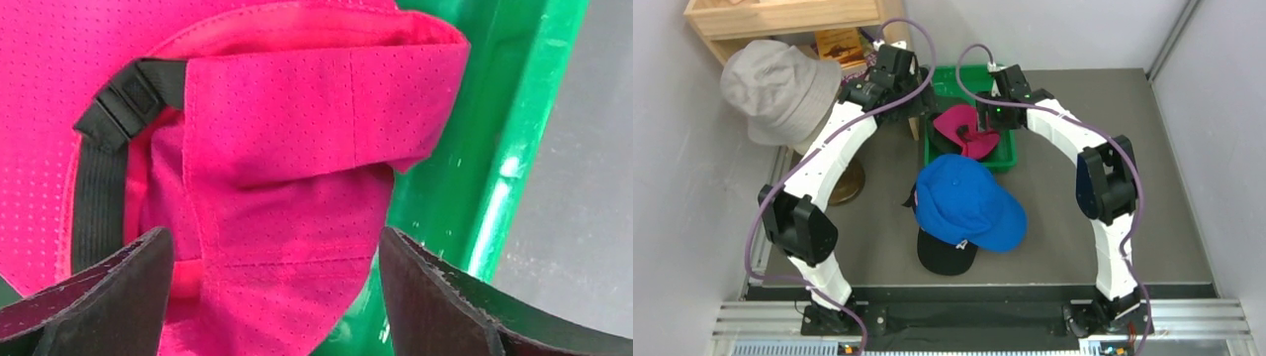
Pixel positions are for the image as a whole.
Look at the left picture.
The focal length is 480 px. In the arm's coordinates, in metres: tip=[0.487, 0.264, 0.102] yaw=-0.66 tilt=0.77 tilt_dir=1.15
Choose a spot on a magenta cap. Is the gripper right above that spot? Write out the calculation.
Magenta cap: at (263, 157)
Going straight down, the gripper lands at: (290, 220)
Offset right in the picture ~ -0.012 m
Offset up in the picture ~ 0.021 m
Picture right, in the arm's axes = (cos(yaw), sin(yaw)) = (cos(-0.66), sin(-0.66)) = (0.790, -0.613)
Picture up, in the arm's axes = (-sin(yaw), cos(yaw)) = (0.613, 0.790)
Move = offset right * picture right + offset up * picture up = -0.012 * (0.790, -0.613) + 0.021 * (0.613, 0.790) = (0.003, 0.024) m
Goal = tip + move = (0.487, 0.264) + (0.003, 0.024) = (0.490, 0.288) m
Distance to move = sqrt(0.003**2 + 0.024**2) = 0.024 m
Lined up (within 0.02 m)? 0.024 >= 0.02, so no
